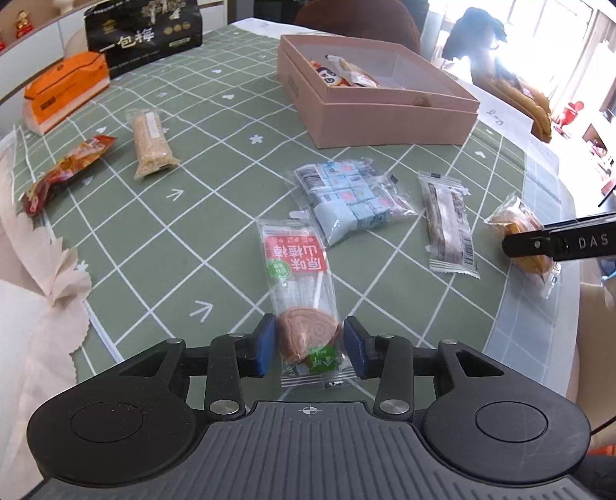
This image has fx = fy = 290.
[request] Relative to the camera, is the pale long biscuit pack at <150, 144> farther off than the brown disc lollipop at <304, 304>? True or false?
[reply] True.
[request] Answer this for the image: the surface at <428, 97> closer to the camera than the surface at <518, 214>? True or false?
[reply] False.
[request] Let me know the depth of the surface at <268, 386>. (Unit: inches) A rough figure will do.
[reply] About 6 inches.
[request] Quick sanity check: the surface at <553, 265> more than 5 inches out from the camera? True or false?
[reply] True.
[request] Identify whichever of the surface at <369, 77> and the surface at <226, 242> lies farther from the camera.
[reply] The surface at <369, 77>.
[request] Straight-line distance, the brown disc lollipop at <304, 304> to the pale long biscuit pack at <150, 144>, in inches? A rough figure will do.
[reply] About 8 inches.
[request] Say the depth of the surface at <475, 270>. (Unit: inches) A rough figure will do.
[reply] About 8 inches.
